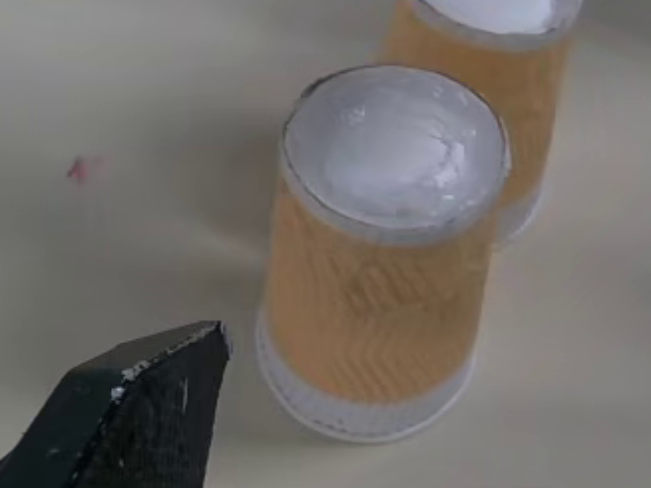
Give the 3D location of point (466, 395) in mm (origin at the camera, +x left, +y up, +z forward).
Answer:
(-43, -47, 238)

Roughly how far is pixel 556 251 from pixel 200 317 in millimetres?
123

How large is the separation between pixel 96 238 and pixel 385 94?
0.390ft

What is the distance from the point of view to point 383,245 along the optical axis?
0.169 metres

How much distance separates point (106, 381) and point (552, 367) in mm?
194

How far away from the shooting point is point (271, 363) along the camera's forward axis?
0.228m

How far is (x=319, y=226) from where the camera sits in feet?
0.569

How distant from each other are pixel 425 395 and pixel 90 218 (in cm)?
12.4

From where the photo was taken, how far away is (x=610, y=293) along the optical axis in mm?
262

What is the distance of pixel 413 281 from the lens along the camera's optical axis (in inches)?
6.93

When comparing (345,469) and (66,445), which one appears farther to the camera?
(345,469)

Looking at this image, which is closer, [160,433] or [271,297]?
[160,433]

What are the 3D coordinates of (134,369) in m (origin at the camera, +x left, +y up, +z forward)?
(0.018, -0.012, 0.079)

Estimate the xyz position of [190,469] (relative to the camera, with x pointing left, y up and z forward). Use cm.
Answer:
(1.5, -2.5, 8.9)

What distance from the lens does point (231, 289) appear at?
0.252m

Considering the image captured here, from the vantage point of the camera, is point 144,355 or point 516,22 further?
point 516,22

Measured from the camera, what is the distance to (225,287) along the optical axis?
253mm

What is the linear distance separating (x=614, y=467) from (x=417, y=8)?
0.479ft

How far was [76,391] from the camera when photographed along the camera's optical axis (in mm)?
77

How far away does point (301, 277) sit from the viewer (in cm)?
18.8

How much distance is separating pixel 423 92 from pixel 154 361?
0.121 m
